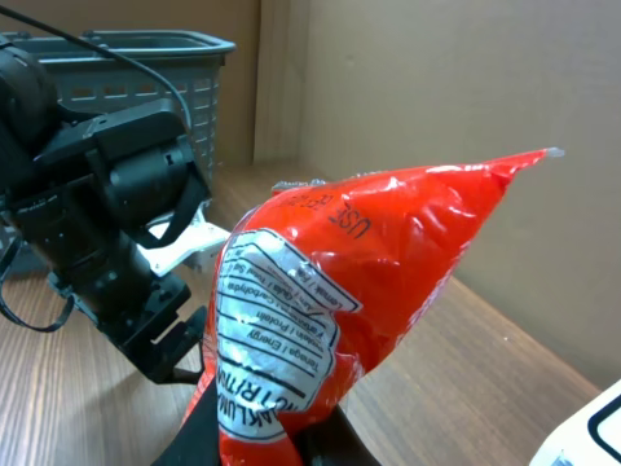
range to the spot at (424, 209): 77 millimetres
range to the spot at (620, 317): 436 millimetres
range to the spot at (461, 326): 510 millimetres
